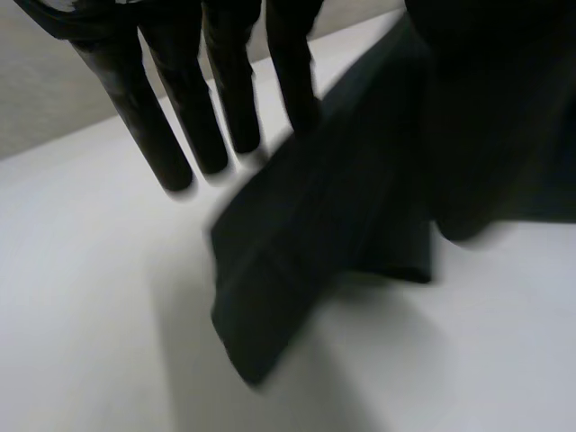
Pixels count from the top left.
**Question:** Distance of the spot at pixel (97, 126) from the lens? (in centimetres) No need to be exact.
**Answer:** 58cm

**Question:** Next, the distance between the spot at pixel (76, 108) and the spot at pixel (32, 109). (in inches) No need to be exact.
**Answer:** 2in

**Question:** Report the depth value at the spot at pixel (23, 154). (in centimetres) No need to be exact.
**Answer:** 55cm

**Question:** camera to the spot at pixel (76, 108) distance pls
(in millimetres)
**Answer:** 575mm

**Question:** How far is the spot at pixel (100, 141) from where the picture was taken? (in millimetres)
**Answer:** 508mm

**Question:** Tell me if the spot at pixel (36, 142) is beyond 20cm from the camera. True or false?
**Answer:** true

